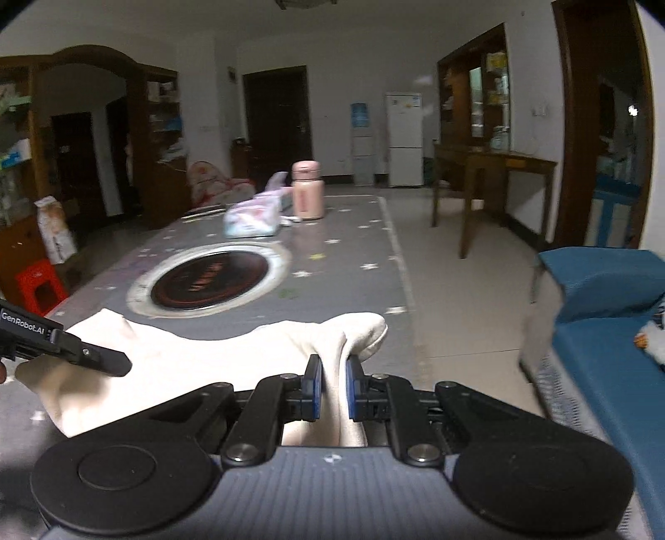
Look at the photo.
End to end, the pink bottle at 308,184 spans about 15.0 cm.
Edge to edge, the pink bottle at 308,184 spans 7.8 cm.
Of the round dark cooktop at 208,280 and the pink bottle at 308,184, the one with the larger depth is the pink bottle.
